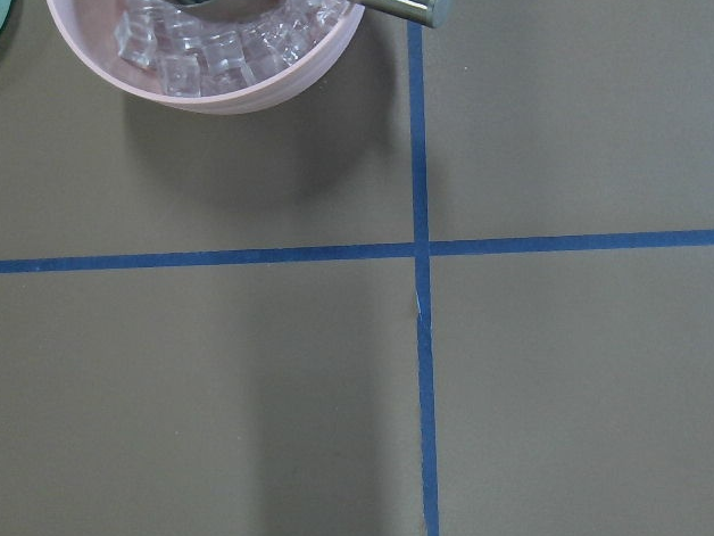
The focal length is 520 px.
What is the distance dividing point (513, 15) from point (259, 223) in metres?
0.227

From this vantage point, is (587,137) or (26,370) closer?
(587,137)

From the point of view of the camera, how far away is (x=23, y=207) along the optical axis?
1.290 feet

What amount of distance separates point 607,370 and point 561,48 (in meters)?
0.217

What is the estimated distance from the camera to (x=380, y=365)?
0.357 meters

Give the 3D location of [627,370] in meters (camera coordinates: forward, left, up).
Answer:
(0.340, -0.175, -0.066)

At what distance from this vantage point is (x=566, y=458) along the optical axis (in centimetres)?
34.1

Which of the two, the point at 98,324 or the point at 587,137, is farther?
the point at 98,324

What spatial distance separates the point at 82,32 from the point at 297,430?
11.18 inches

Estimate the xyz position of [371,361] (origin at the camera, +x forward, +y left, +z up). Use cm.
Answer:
(35.8, -1.0, -6.4)

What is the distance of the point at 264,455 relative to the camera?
1.190 ft

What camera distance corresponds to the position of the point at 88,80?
1.290ft

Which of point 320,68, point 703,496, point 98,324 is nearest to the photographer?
point 320,68

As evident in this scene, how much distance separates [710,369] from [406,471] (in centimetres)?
20.6

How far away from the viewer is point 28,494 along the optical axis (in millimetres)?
380

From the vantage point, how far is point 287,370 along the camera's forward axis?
364mm

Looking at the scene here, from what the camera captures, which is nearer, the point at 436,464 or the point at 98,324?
the point at 436,464

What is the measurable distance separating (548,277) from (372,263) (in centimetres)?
11.7

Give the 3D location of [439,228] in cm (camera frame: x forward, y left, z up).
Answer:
(35.7, -5.6, 2.7)

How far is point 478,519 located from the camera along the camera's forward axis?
345 millimetres

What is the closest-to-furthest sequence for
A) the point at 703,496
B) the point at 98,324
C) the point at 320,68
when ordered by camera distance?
the point at 320,68, the point at 703,496, the point at 98,324

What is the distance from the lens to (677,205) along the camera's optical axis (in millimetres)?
342

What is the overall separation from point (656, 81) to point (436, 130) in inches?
5.83
